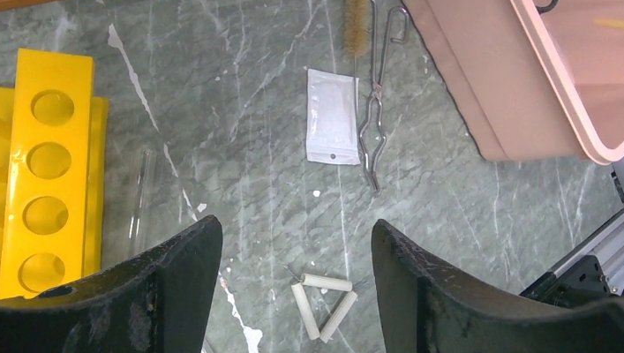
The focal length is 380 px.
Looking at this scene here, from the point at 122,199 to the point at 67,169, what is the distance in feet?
0.31

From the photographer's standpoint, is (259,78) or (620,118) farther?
(620,118)

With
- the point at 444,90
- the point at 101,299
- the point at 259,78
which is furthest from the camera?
the point at 444,90

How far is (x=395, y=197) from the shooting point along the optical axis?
1.379 ft

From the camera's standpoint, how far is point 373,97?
0.43m

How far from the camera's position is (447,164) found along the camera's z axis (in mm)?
457

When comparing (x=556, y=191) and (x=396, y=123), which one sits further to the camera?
(x=556, y=191)

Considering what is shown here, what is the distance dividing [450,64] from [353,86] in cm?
12.6

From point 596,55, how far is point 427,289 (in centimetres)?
55.1

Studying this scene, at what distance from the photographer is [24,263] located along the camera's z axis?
0.686 ft

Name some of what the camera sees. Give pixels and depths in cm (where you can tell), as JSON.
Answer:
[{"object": "brush", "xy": [355, 26], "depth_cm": 43.2}, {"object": "clear bag", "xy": [332, 117]}, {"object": "white triangle", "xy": [324, 298], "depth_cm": 37.0}, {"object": "yellow holed test-tube rack", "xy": [44, 186], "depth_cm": 21.5}]

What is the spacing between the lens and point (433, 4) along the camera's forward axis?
0.42 metres

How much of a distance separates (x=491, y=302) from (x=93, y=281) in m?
0.08

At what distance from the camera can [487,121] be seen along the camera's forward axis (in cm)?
43.9

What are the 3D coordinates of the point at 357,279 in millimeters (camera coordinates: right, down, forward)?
(46, 105, 387)

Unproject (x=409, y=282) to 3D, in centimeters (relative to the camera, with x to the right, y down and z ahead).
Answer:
(2.3, 2.6, 9.1)

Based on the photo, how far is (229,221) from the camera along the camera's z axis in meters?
0.34

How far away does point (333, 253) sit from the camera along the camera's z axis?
381 millimetres
